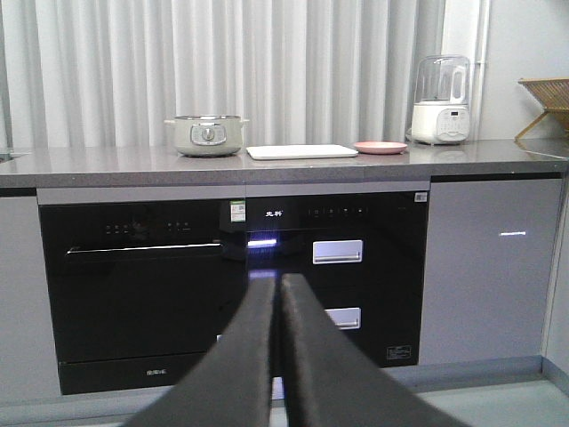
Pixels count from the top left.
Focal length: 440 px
Q: Would turning the camera right reduce the error in centring the white blender?
A: Yes
Q: To look directly at the round pink plate @ x=370, y=147, should a person facing the camera head-on turn right or left?
A: Left
